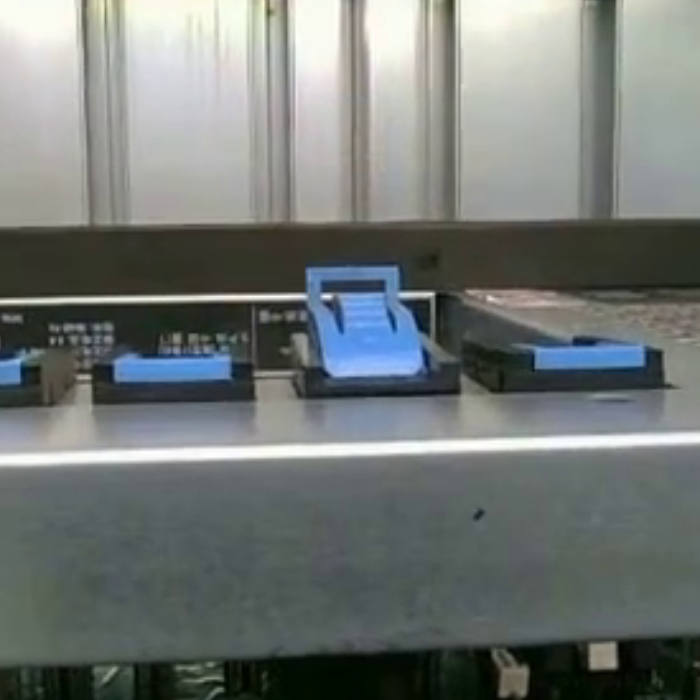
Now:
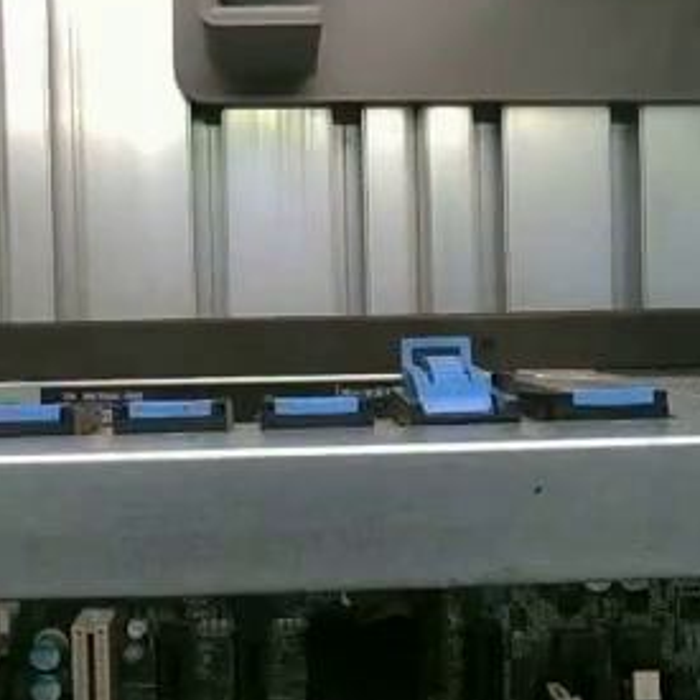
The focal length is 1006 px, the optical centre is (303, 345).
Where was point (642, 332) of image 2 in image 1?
[614, 247]
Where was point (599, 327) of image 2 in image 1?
[563, 240]
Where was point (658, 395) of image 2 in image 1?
[650, 356]
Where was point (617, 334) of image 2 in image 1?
[584, 250]
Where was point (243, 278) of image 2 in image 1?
[145, 170]
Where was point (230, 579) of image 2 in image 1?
[17, 643]
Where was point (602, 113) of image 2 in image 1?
out of view
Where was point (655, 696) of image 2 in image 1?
[611, 664]
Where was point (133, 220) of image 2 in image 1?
[12, 102]
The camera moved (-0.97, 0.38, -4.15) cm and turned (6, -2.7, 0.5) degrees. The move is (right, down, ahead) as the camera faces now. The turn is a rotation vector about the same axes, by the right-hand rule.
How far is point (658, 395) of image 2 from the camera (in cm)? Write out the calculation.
Same point in image 1: (650, 356)
Lens distortion: small
With the camera's turn undone = (650, 356) rotated by (-6, 2.7, -0.5) degrees = (707, 460)
Shift in y = 460 - 395 = 65 px
Pixels from centre = 460 - 345 = 115 px
Depth = (focal length * move down - pixels from centre * move ahead) / shift = (1006 * 0.38 - 115 * (-4.15)) / 65 = (382.28 - (-477.25)) / 65 = 859.53 / 65 = 13.2 cm
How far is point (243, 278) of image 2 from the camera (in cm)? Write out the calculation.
Same point in image 1: (145, 170)
Lens distortion: small
With the camera's turn undone = (145, 170) rotated by (-6, 2.7, -0.5) degrees = (194, 279)
Shift in x = 194 - 243 = -49 px
Pixels from centre = 194 - 303 = -109 px
Depth = (focal length * move right - pixels from centre * move ahead) / shift = (1006 * (-0.97) - (-109) * (-4.15)) / (-49) = (-975.82 - 452.35) / (-49) = -1428.17 / (-49) = 29.1 cm
